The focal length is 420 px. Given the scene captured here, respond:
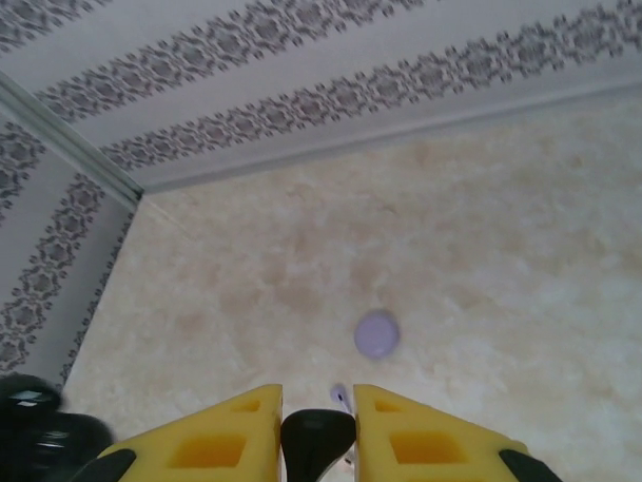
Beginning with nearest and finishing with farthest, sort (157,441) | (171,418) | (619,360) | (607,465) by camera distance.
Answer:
(157,441) → (607,465) → (619,360) → (171,418)

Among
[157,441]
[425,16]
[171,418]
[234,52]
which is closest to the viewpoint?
[157,441]

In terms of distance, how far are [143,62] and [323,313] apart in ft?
1.45

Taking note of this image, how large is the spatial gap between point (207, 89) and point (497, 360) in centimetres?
53.6

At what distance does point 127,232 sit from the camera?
2.839 feet

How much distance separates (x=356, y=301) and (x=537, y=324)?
197mm

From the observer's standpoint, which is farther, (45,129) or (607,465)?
(45,129)

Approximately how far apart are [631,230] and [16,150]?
0.88 metres

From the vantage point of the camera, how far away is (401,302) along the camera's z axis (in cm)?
48.3

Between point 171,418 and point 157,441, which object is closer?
point 157,441

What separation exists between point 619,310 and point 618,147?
7.87 inches

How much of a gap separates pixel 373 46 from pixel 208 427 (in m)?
0.55

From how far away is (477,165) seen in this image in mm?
539

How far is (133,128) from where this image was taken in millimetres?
723

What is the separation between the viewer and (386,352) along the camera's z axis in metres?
0.45

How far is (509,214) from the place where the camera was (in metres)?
0.48

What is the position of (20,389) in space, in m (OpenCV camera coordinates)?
(-0.092, 0.046, 0.124)

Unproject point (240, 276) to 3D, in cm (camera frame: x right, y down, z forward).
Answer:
(-11.7, 5.3, 60.7)

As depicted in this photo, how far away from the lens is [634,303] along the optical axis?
387mm

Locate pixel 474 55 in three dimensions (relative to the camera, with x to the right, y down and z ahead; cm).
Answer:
(19.2, -23.2, 52.0)

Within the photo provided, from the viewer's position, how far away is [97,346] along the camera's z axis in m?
0.66

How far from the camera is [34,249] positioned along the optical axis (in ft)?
2.27

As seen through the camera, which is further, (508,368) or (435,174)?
(435,174)
